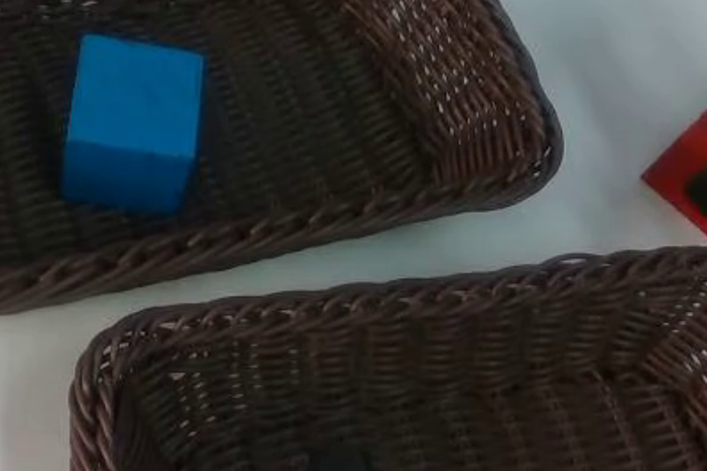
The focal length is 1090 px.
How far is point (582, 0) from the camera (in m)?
0.60
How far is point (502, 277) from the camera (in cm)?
42.5
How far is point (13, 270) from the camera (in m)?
0.38
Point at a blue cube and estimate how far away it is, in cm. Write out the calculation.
Pixel: (133, 122)
Opposite edges: (121, 208), (147, 46)
Apparent span = √((147 − 121)² + (208 − 46)²) = 164 px
Real span ≈ 6.7 cm
Depth = focal length × real span ÷ apparent span = 1090 × 6.7 ÷ 164 = 44.5 cm
